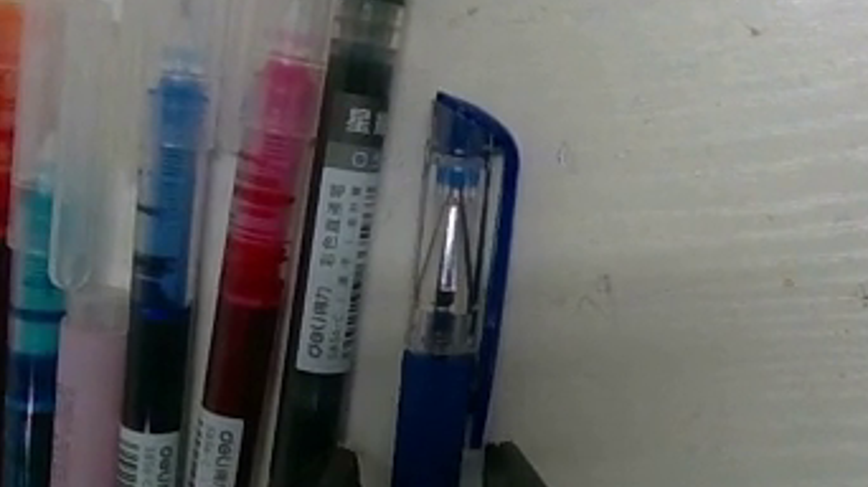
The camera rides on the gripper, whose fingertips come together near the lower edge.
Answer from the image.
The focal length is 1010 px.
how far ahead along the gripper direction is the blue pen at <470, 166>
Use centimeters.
That'd be 2.6 centimeters.
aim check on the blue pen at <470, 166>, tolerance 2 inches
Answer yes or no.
Yes.
